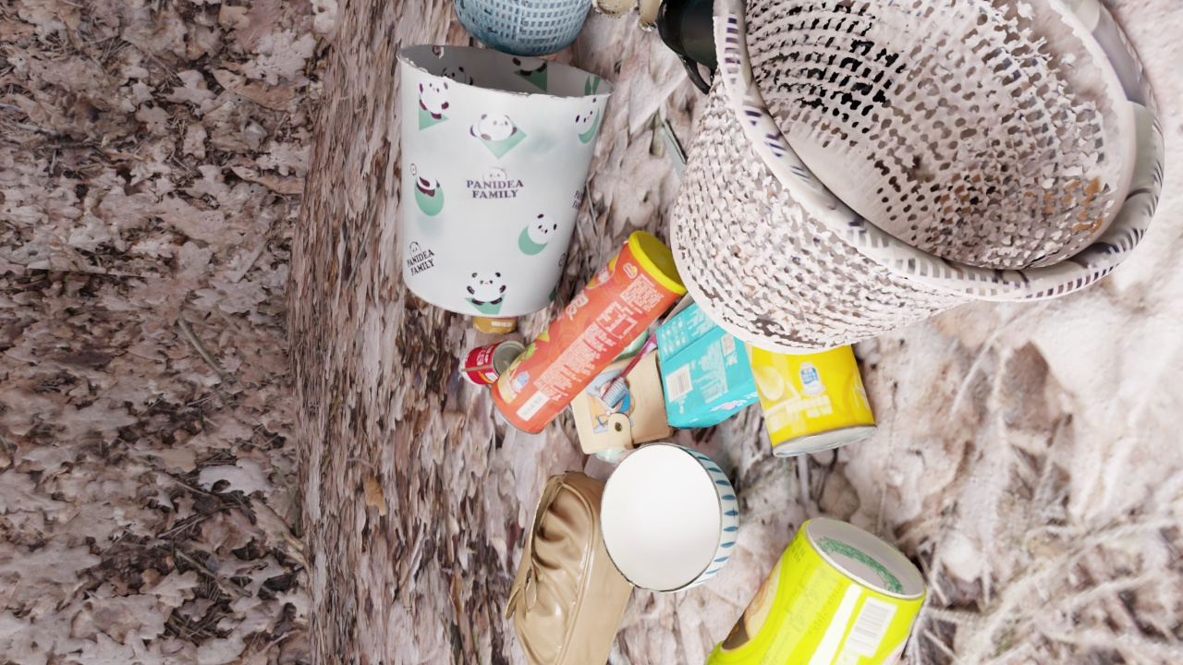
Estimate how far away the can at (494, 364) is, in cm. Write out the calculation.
Edges: (512, 340), (472, 383)
Actual size parallel to the image plane ~ 7.8 cm
Size in the image = sqrt((512 - 472)**2 + (383 - 340)**2) = 59 px
Focal length ~ 850 px
Depth = focal length * actual size / size in the image = 850 * 7.8 / 59 = 112.4 cm
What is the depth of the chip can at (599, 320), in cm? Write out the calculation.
Edges: (503, 417), (670, 250)
Actual size parallel to the image plane ~ 22.1 cm
Size in the image = sqrt((670 - 503)**2 + (417 - 250)**2) = 236 px
Depth = focal length * actual size / size in the image = 850 * 22.1 / 236 = 79.6 cm
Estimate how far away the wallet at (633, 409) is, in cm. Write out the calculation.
Edges: (574, 419), (664, 396)
Actual size parallel to the image plane ~ 8.9 cm
Size in the image = sqrt((664 - 574)**2 + (419 - 396)**2) = 93 px
Depth = focal length * actual size / size in the image = 850 * 8.9 / 93 = 81.3 cm
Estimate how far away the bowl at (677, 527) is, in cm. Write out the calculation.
Edges: (667, 443), (667, 592)
Actual size parallel to the image plane ~ 12.2 cm
Size in the image = 592 - 443 = 149 px
Depth = focal length * actual size / size in the image = 850 * 12.2 / 149 = 69.6 cm
